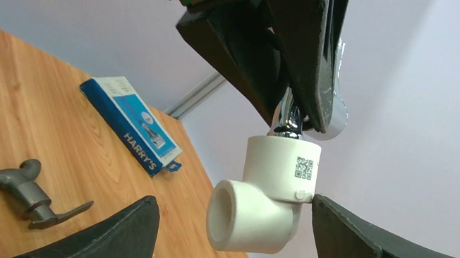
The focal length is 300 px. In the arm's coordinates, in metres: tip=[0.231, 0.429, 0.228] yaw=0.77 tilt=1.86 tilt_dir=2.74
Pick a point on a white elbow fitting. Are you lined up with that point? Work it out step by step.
White elbow fitting: at (255, 206)
Spot straight below the gripper: (221, 203)
Gap right in the image ~ 0.005 m
Gap up in the image ~ -0.013 m
Image right, in the arm's axes = (cos(yaw), sin(yaw)) = (cos(0.77), sin(0.77)) = (0.718, 0.696)
Image up, in the arm's axes = (-sin(yaw), cos(yaw)) = (-0.696, 0.718)
Move = gap right * image right + gap up * image up = 0.005 * (0.718, 0.696) + (-0.013) * (-0.696, 0.718) = (0.013, -0.006) m
Goal = tip + move = (0.231, 0.429) + (0.013, -0.006) = (0.244, 0.423) m
Length of the move = sqrt(0.013**2 + (-0.006)**2) = 0.014 m
Lined up (within 0.02 m)? 0.014 < 0.02, so yes
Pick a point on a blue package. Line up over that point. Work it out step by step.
Blue package: at (111, 94)
Spot straight below the gripper: (221, 203)
Gap right in the image ~ -0.127 m
Gap up in the image ~ 0.388 m
Image right, in the arm's axes = (cos(yaw), sin(yaw)) = (cos(0.77), sin(0.77)) = (0.718, 0.696)
Image up, in the arm's axes = (-sin(yaw), cos(yaw)) = (-0.696, 0.718)
Move = gap right * image right + gap up * image up = -0.127 * (0.718, 0.696) + 0.388 * (-0.696, 0.718) = (-0.361, 0.190) m
Goal = tip + move = (0.231, 0.429) + (-0.361, 0.190) = (-0.130, 0.619) m
Length of the move = sqrt((-0.361)**2 + 0.190**2) = 0.408 m
Lined up before the move (within 0.02 m)? 0.408 >= 0.02, so no
